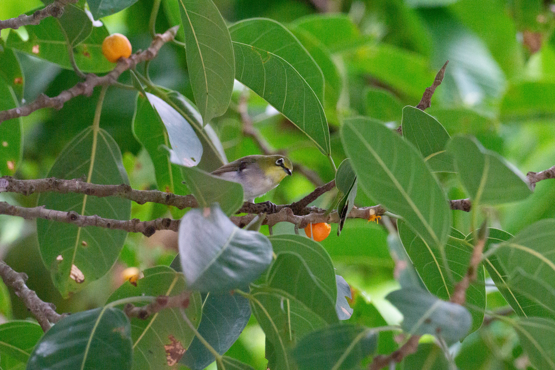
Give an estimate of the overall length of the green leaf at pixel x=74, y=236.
0.155 m
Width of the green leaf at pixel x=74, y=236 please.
0.084 m
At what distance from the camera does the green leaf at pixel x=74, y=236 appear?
0.595 m
